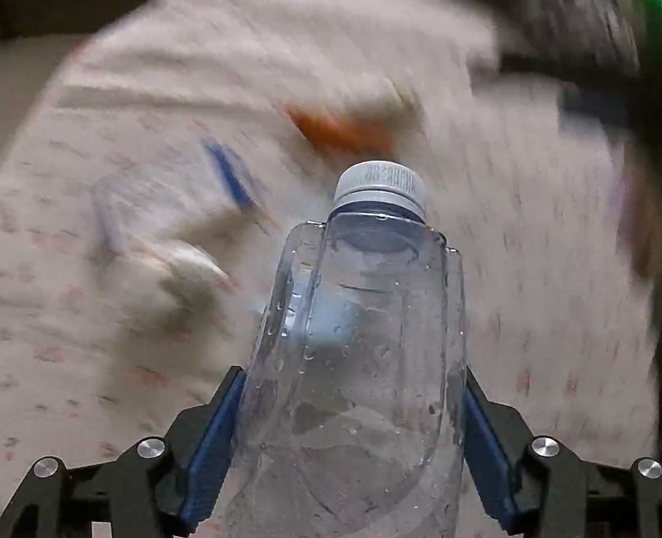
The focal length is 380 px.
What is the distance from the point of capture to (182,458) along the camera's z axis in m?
0.07

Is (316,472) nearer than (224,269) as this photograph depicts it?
Yes

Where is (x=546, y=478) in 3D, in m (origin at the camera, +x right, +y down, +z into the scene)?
(0.044, 0.043, 0.062)

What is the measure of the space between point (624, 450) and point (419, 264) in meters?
0.27

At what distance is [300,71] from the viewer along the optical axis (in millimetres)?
316

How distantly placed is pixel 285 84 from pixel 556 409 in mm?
339

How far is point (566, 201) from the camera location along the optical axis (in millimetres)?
304

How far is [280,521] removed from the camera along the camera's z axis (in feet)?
0.25

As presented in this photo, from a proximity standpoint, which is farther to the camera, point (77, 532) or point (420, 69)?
point (420, 69)

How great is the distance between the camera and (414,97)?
0.29 metres

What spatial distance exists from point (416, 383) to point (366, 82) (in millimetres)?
264

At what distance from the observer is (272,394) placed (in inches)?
3.73

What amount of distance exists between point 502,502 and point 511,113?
37.8 centimetres

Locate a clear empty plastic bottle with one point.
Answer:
(351,401)

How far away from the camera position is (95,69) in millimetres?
290

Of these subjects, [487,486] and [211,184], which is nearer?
[487,486]

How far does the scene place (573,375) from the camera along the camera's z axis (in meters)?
0.24

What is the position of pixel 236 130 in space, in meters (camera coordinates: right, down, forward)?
(-0.074, -0.109, 0.281)
